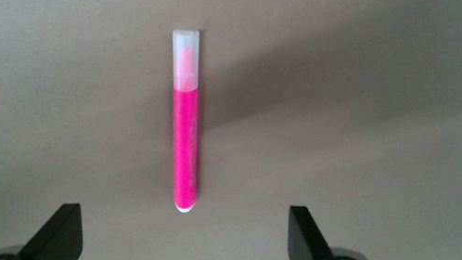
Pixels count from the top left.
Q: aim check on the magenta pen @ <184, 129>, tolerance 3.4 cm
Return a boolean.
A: True
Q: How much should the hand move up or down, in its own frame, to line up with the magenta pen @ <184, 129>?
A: Up: 2.1 cm.
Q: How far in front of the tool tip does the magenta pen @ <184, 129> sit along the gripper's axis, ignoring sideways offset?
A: 7.8 cm.
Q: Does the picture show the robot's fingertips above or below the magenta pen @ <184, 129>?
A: Below.
